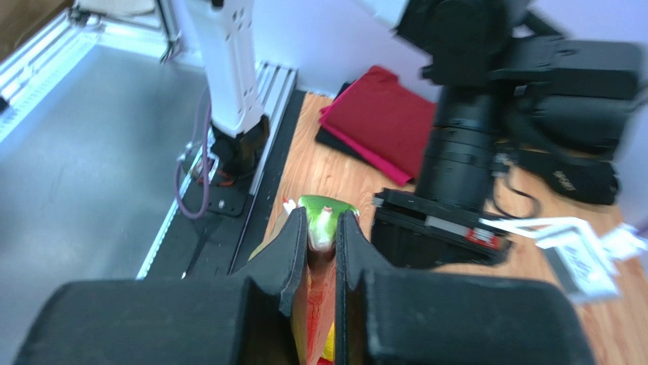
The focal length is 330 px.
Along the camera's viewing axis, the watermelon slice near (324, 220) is 127 millimeters out.
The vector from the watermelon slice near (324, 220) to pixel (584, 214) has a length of 767 millimeters.
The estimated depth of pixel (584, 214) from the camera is 665 millimeters.
